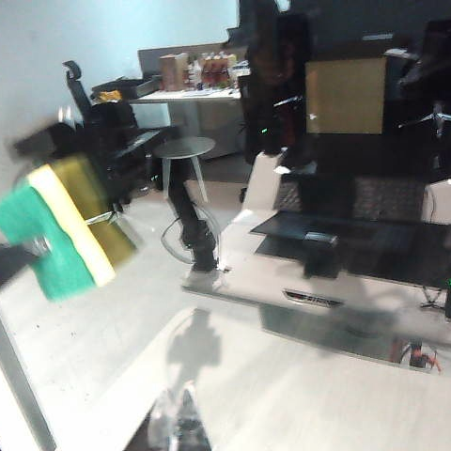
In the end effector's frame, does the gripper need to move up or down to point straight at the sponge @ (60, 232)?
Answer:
down
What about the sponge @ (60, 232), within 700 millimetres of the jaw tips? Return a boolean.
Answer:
true
